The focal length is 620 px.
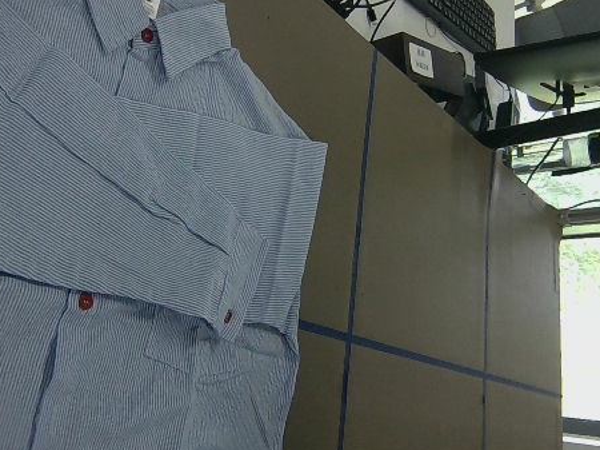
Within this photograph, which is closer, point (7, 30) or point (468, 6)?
point (7, 30)

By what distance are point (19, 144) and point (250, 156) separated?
0.822 feet

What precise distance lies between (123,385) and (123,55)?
27.8 cm

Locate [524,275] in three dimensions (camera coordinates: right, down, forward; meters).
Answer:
(0.444, 0.099, 1.270)

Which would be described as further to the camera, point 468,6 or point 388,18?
point 468,6

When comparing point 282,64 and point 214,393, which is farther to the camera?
point 282,64

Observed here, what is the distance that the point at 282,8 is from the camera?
71.0 centimetres

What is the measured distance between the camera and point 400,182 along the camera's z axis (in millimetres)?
900

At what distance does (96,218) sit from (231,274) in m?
0.150

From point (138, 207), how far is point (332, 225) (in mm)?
293

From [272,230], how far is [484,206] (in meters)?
0.608

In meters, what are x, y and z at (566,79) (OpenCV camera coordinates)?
(0.499, -0.274, 1.188)

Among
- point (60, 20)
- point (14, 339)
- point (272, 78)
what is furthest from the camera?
point (272, 78)

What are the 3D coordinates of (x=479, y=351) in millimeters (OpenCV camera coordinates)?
(295, 209, 1059)

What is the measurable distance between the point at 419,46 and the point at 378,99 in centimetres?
26.4

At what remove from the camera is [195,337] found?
22.14 inches

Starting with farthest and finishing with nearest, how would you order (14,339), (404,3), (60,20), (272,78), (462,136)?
(404,3)
(462,136)
(272,78)
(60,20)
(14,339)

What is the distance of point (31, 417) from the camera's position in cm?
43.4

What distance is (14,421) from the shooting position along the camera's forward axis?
0.424m

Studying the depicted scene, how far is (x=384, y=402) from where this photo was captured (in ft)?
2.665

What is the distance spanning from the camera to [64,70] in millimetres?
472

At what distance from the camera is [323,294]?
28.64 inches

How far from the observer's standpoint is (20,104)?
442mm
